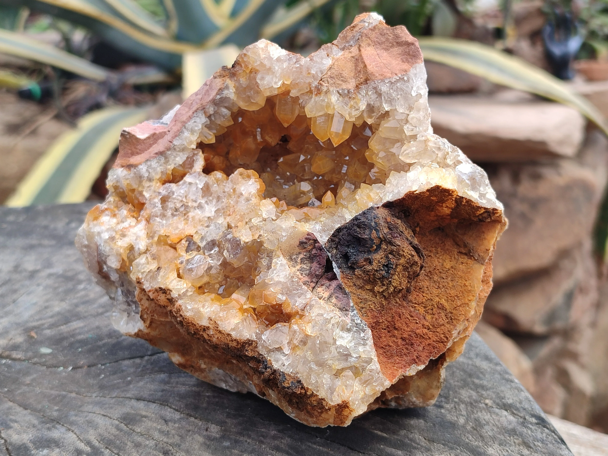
Straight-line distance, the green plant leaf near 75,159 to point 167,289 (cm)?
24.5
Report the depth value at the rock specimen. I need it in cm.
21.7
How far from the camera would you say point 26,247 is (cm)?
30.7
From where this photo was taken, how far away is the green plant leaf near 75,159 (cm)?
43.2
How far off is point 278,365 from whoever took this picture (cm)?
20.9
Quick check: how far is the rock specimen near 301,229 from point 340,53 (cm)?
5.9
Estimate, in the real 3D scene, the distance from point 26,247 to point 278,365. I need it in cm.
15.3
I'd like the distance from the camera to point 167,289. I need it in cm.
21.6
